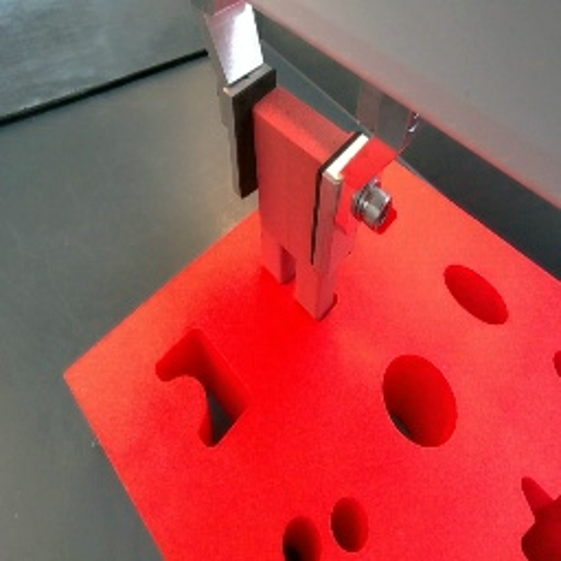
Estimate how far from the lens the surface at column 290, row 198 is. Report lengths in cm. No need to be exact. Leave out the unit. -> 14
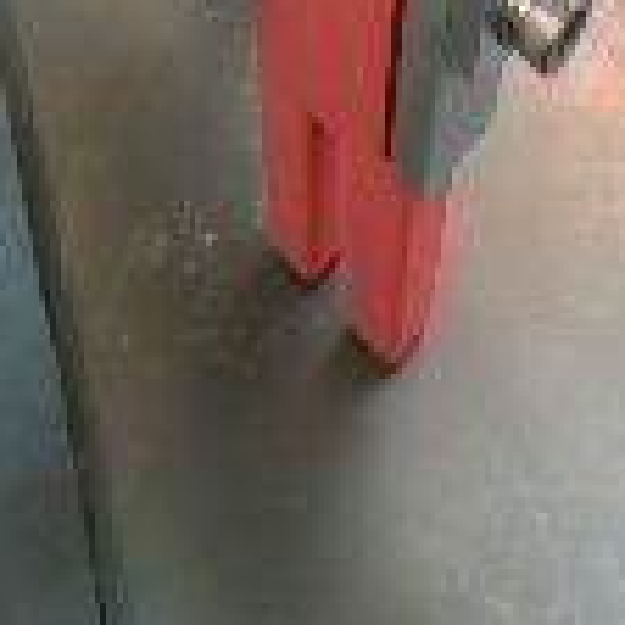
Estimate how far from the lens the surface at column 354, row 75 is. Report lengths in cm. No need to be exact. Leave out the unit. -> 15
